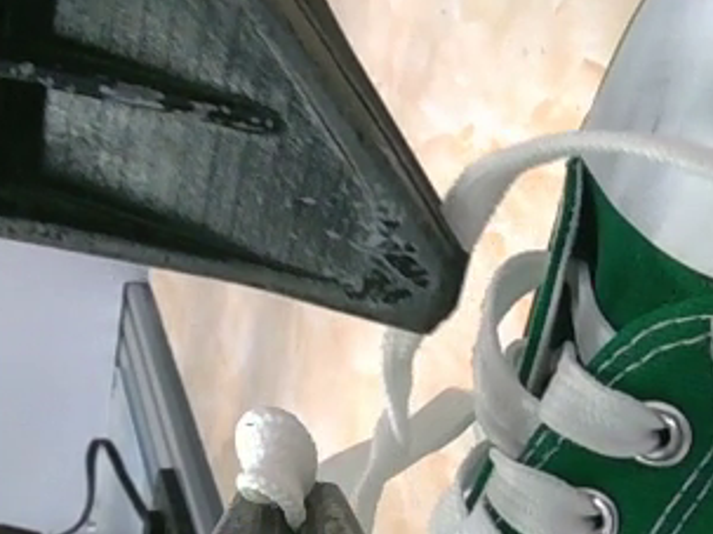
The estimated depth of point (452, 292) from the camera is 0.146 m.
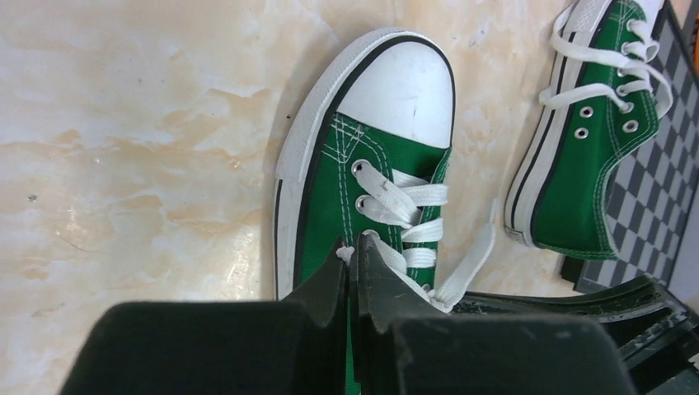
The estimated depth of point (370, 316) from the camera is 0.072 m.
